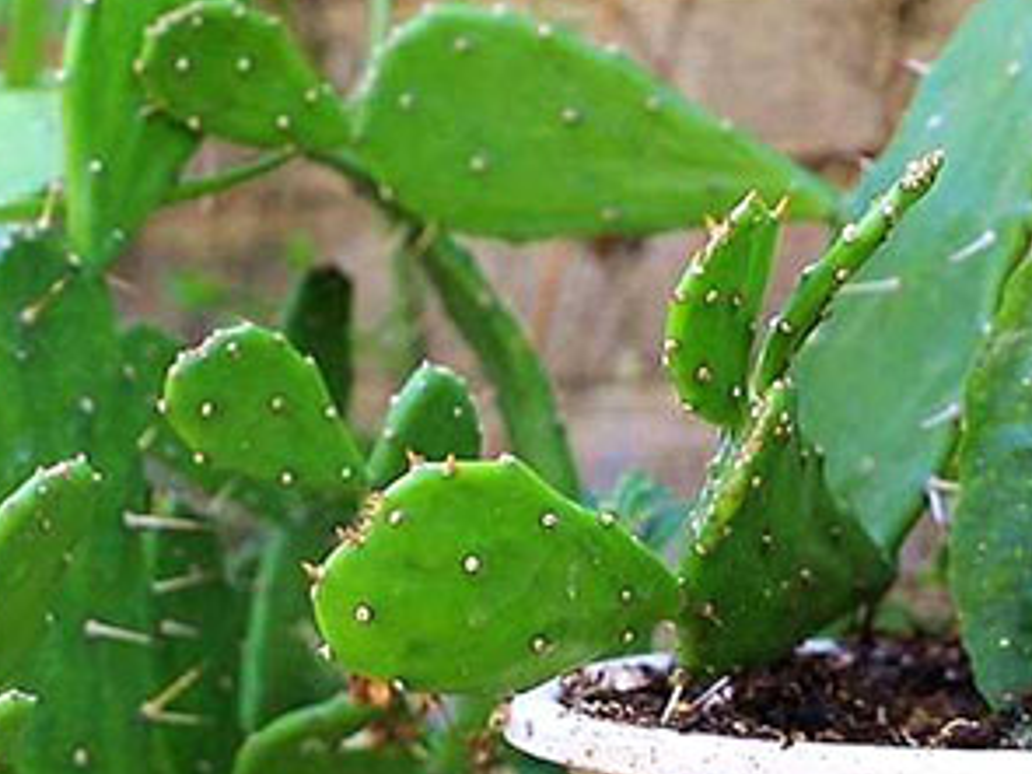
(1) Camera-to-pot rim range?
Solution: approximately 779 millimetres
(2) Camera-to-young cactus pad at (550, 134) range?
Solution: approximately 1004 millimetres
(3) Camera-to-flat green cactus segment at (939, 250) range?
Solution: approximately 971 millimetres
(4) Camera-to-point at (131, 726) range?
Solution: approximately 963 millimetres
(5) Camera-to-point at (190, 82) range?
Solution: approximately 951 millimetres
